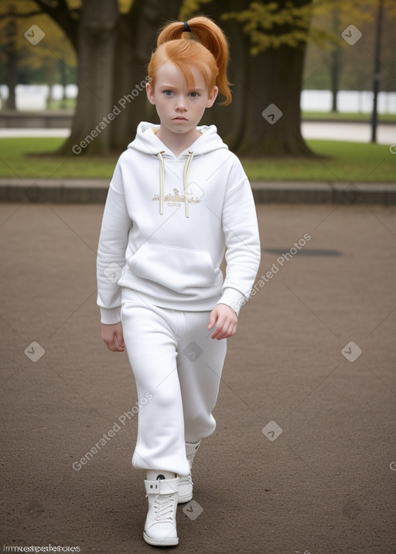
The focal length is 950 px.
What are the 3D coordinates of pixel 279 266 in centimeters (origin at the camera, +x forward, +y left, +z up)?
(805, -69, 9)

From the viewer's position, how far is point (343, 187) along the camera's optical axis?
40.6 ft

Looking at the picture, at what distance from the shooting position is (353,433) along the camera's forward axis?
14.0 feet

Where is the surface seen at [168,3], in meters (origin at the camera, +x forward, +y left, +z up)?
(17.19, 0.54, 4.95)

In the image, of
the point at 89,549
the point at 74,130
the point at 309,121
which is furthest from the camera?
the point at 309,121

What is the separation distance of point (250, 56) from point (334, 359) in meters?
14.9

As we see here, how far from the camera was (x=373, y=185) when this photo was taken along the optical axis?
1269 centimetres

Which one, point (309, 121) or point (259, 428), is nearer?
point (259, 428)

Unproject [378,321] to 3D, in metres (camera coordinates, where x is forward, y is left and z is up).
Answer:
(6.31, -1.20, -0.30)

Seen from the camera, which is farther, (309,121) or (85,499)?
(309,121)

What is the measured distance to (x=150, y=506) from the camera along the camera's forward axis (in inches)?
122

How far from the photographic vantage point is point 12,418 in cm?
433

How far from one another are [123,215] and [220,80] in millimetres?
562

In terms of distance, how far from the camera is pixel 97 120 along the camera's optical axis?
17.2 meters

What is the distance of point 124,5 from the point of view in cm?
2647

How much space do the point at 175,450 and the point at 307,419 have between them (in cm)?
151

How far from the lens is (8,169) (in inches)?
568

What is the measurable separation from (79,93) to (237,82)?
3.80m

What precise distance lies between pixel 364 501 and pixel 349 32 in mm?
7609

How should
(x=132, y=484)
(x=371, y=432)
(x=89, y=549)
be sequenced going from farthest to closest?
(x=371, y=432) > (x=132, y=484) > (x=89, y=549)

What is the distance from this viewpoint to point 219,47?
10.4ft

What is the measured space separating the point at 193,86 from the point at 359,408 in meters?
2.14

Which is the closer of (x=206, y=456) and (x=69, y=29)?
(x=206, y=456)
